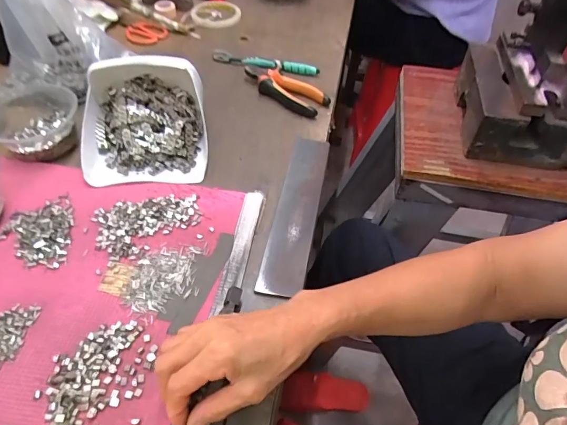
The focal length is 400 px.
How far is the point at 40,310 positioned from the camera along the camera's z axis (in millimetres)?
392

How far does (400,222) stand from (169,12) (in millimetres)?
595

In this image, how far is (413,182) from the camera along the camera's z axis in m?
0.60

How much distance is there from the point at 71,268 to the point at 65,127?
0.701ft

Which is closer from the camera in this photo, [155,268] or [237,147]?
[155,268]

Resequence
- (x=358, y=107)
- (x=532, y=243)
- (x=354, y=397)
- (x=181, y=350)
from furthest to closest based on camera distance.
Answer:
1. (x=358, y=107)
2. (x=354, y=397)
3. (x=532, y=243)
4. (x=181, y=350)

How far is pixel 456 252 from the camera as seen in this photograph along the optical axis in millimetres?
395

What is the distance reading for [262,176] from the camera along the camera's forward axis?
20.65 inches

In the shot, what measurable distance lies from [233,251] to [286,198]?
0.10 meters

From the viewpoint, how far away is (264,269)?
42.8cm

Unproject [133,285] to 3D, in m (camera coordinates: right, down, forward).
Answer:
(-0.151, 0.074, 0.409)

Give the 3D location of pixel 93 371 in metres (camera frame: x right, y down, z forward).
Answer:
(-0.165, 0.139, 0.351)

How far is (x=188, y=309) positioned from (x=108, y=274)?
0.315 ft

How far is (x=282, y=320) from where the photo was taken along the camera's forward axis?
0.32 metres

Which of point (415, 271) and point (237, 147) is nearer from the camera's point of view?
point (415, 271)

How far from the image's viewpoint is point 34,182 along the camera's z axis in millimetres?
491

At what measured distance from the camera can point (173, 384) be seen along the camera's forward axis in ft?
0.96

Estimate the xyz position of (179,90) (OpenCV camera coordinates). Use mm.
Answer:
(-148, -175, 580)

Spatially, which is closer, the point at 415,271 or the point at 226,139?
the point at 415,271

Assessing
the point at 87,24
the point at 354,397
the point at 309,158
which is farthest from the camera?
the point at 354,397

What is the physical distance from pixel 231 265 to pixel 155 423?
16.0 centimetres

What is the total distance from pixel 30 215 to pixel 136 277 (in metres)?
0.15

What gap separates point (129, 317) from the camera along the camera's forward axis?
387 millimetres
